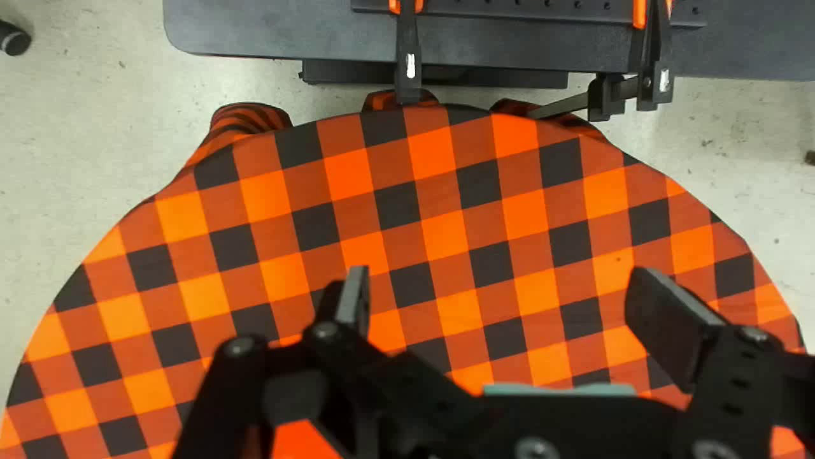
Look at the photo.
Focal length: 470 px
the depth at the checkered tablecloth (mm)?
462 mm
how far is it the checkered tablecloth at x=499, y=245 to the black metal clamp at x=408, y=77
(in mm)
182 mm
